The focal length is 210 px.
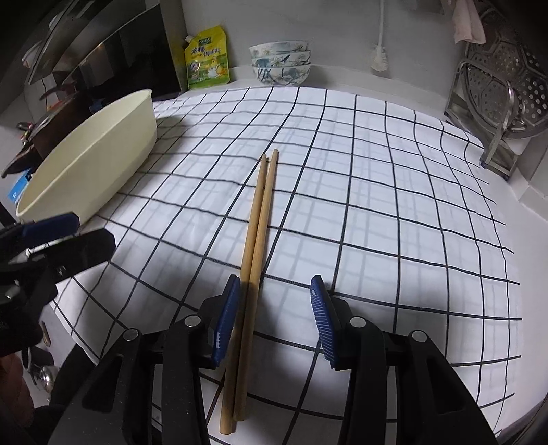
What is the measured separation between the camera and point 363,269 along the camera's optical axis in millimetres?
136

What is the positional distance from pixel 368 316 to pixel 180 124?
36.3 centimetres

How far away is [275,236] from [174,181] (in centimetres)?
13.2

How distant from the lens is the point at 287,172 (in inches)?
7.70

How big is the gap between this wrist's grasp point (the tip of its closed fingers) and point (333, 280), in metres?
0.038

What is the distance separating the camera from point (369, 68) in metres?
0.322

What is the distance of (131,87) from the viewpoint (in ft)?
1.368

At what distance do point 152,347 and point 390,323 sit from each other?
132 millimetres

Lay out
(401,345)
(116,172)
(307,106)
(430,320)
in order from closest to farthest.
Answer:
1. (401,345)
2. (430,320)
3. (116,172)
4. (307,106)

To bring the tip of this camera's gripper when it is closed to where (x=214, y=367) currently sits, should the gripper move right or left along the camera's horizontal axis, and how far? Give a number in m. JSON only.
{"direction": "left", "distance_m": 0.024}

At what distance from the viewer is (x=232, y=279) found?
0.374 ft

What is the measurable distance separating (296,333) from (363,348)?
0.195 feet

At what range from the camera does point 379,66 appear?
302mm

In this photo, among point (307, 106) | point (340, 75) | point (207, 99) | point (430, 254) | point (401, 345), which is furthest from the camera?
point (340, 75)

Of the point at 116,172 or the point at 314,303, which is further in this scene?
the point at 116,172

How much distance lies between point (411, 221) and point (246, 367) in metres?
0.168

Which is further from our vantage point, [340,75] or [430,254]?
[340,75]

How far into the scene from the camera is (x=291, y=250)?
0.485 feet

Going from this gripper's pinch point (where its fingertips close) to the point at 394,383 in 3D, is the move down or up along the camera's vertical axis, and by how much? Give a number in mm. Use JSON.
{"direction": "down", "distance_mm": 54}

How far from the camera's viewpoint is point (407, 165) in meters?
0.196

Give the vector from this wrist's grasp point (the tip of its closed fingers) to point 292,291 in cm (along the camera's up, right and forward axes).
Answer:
(0.0, 1.0, 0.2)

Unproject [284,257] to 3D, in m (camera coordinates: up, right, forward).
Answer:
(-0.017, 0.006, 0.145)

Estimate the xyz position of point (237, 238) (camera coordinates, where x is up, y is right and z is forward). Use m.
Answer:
(-0.003, -0.028, 0.157)

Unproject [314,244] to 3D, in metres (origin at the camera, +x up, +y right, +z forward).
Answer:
(-0.008, 0.029, 0.150)

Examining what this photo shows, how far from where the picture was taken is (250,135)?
24.2cm

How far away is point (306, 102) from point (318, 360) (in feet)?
1.083
